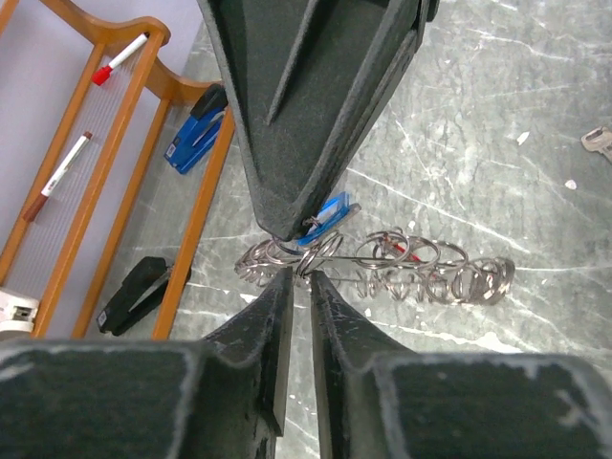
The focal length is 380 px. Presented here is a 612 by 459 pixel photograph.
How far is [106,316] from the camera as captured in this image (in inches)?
20.83

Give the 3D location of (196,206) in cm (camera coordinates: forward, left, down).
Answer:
(55.2, 16.0, -3.8)

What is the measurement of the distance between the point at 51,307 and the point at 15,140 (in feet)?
0.813

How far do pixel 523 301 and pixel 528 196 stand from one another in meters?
0.110

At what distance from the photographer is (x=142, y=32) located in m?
0.509

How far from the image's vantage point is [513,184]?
0.396 m

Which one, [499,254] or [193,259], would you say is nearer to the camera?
[499,254]

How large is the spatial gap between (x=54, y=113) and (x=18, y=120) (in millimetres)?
49

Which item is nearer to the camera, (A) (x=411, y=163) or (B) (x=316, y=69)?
(B) (x=316, y=69)

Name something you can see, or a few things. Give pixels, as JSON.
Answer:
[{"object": "keyring", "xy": [429, 263]}]

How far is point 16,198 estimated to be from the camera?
0.505 m

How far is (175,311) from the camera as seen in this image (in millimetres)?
531

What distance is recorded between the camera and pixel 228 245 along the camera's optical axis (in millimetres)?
537

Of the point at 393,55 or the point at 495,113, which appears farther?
the point at 495,113

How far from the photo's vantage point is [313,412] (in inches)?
16.09

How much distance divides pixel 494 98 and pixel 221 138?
38.0cm

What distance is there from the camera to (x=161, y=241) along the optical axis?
596 mm

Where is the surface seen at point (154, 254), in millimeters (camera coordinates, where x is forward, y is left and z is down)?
(593, 239, 36)
